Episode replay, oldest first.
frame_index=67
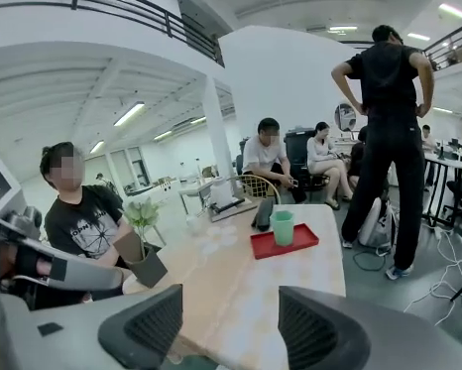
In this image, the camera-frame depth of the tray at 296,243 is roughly 40 centimetres.
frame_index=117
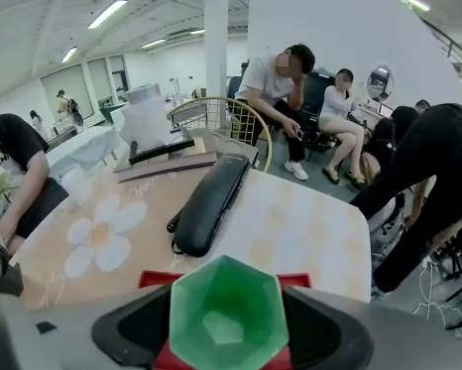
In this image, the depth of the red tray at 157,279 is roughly 14 centimetres.
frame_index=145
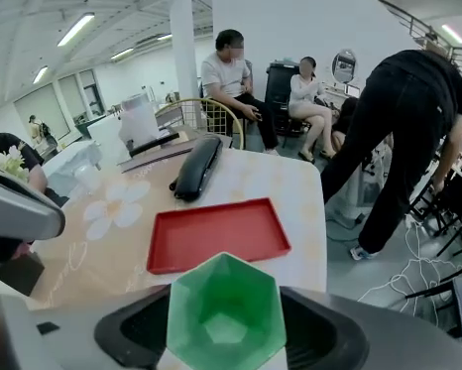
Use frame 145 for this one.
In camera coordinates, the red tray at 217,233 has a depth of 21 centimetres.
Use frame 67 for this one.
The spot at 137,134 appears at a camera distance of 448 centimetres.
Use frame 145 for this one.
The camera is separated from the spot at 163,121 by 178 centimetres.
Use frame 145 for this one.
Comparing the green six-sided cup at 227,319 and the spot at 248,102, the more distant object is the spot at 248,102.
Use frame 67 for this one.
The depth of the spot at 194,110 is 443 centimetres.
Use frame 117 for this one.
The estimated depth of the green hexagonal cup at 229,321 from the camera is 8 centimetres.
